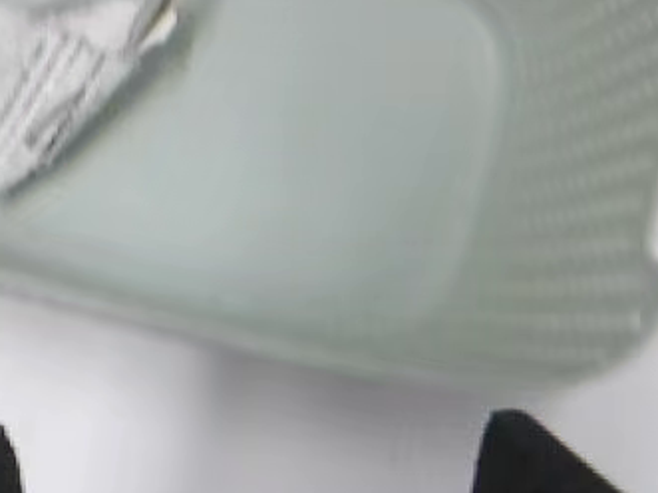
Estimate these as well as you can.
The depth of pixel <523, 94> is 30 cm.
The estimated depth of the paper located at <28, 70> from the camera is 26 cm.
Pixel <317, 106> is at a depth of 29 cm.
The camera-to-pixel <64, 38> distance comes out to 27 cm.
